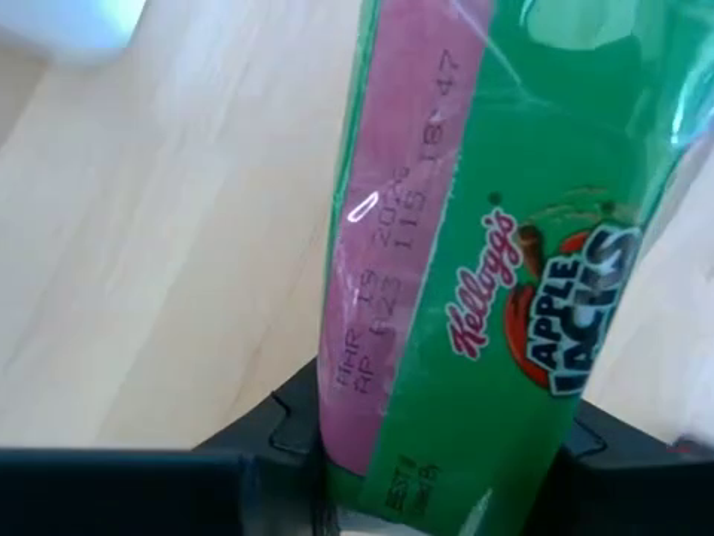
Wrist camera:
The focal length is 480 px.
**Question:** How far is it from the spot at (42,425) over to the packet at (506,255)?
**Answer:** I get 226 mm.

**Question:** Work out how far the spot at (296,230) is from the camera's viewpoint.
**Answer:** The depth is 221 mm.

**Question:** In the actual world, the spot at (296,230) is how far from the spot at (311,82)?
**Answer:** Straight line: 70 mm.

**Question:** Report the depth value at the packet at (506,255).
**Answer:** Approximately 54 mm.

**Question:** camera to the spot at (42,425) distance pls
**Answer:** Around 206 mm.

